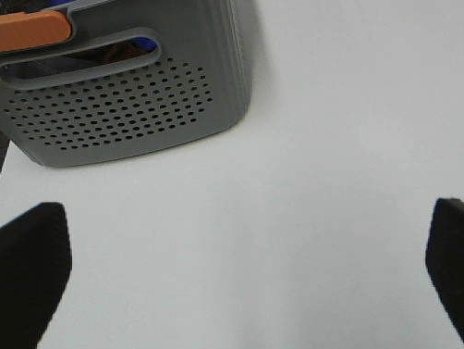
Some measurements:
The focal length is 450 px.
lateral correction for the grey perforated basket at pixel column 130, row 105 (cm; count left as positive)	+9.6
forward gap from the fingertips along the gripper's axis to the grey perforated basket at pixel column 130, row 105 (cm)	26.4
